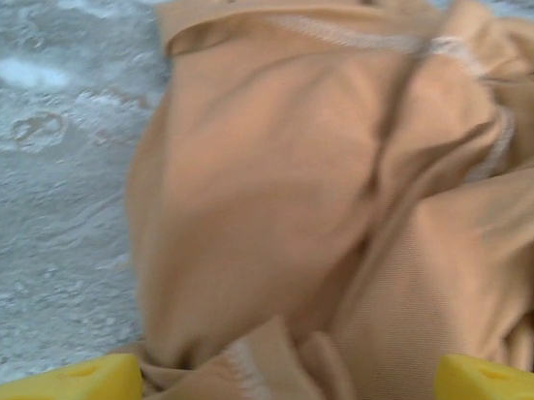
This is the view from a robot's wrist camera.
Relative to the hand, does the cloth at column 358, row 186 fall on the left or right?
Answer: right
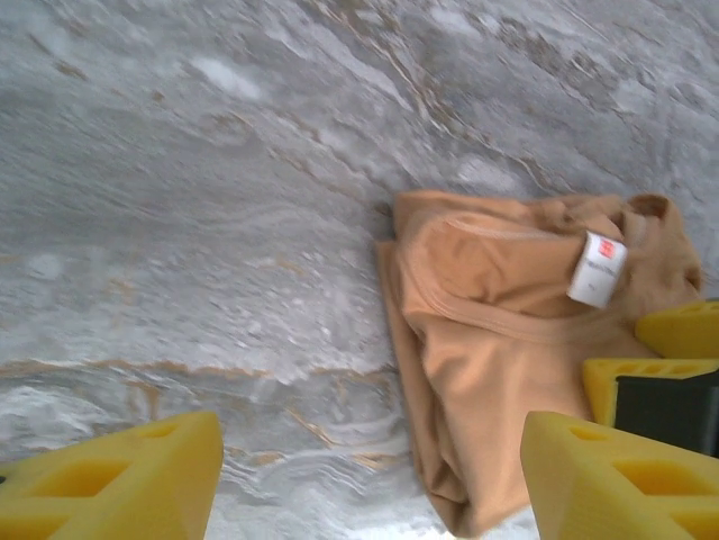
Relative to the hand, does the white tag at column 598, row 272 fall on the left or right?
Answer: right
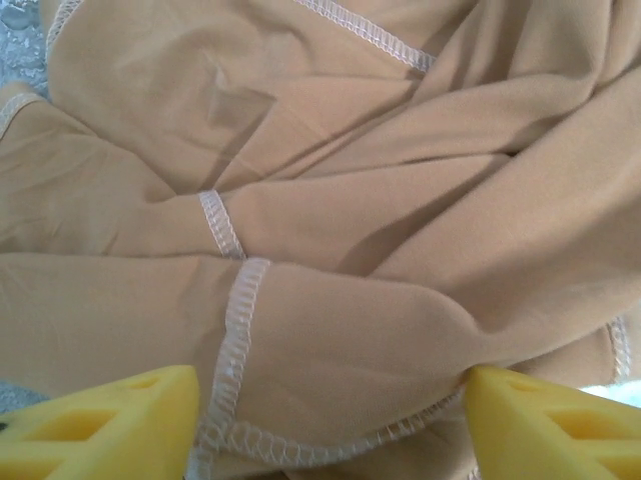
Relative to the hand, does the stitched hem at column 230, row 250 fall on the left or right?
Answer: left
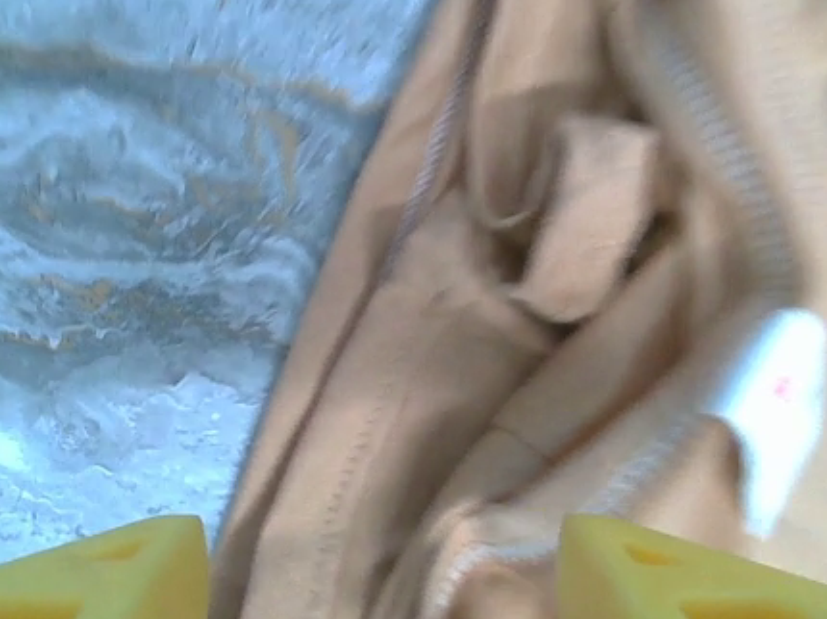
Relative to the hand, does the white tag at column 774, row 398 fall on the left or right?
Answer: right
